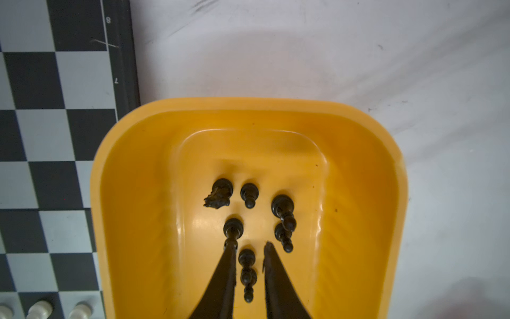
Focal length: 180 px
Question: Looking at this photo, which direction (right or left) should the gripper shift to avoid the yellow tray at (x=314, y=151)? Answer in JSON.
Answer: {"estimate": "left"}

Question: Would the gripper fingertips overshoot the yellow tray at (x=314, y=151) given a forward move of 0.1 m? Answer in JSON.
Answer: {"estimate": true}

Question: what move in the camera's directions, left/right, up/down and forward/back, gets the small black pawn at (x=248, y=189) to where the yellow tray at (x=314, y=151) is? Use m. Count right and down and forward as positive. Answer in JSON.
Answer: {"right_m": 0.055, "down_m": -0.030, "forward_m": 0.001}

